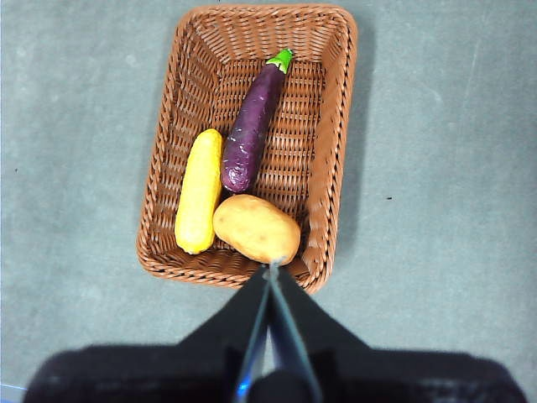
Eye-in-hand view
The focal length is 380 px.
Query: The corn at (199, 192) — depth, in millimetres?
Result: I'd say 379 millimetres.
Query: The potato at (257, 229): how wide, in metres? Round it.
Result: The potato at (257, 229): about 0.06 metres.
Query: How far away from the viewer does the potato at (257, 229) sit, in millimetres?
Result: That's 346 millimetres.
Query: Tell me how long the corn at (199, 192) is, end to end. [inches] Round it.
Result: I make the corn at (199, 192) about 5 inches.
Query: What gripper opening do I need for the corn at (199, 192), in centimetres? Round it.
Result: The corn at (199, 192): about 4 centimetres.
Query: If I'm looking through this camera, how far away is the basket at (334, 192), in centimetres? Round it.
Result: Approximately 35 centimetres.
